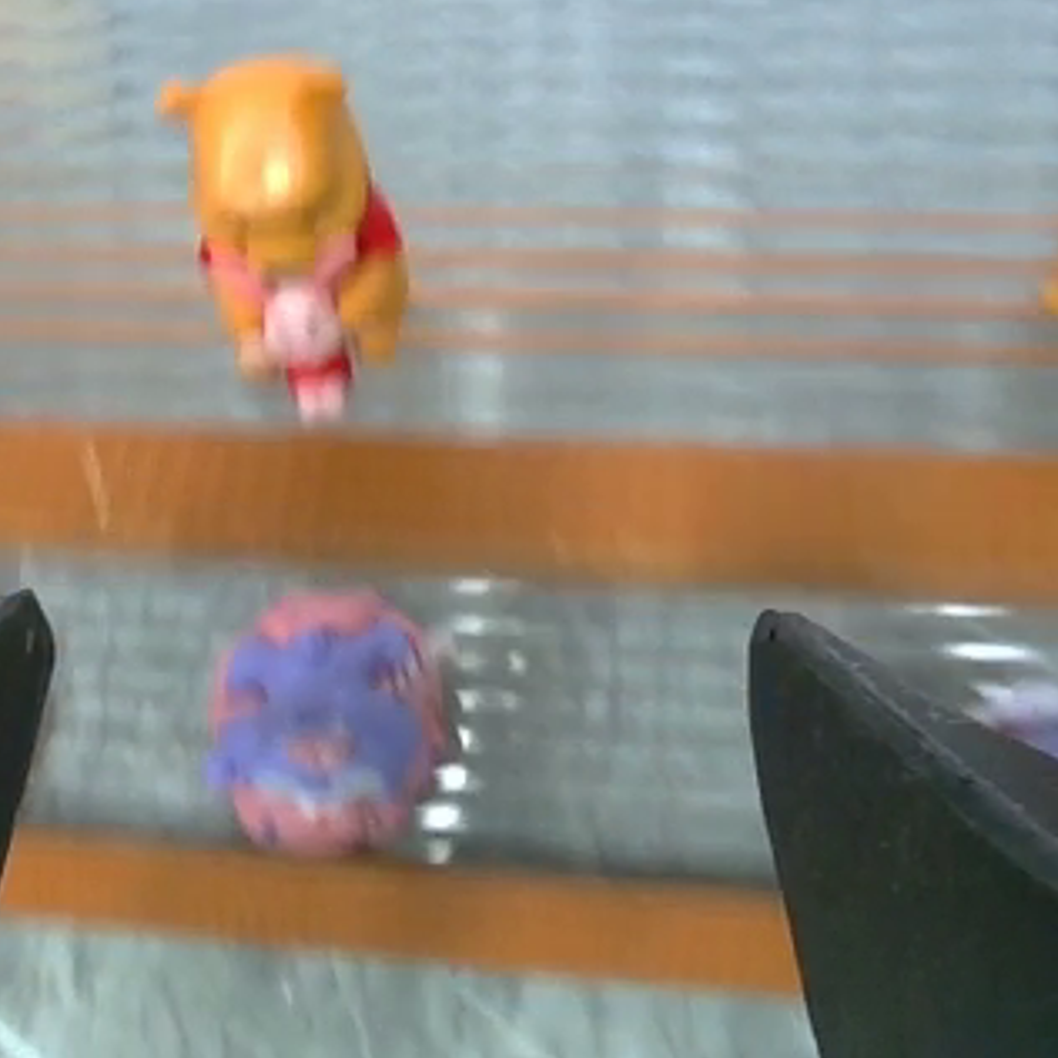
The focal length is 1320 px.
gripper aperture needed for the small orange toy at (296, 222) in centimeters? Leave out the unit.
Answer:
2.7
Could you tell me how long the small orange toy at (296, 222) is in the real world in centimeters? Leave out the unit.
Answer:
4.7
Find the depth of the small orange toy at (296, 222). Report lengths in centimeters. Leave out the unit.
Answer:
17.1
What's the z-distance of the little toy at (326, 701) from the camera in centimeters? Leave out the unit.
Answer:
28.7
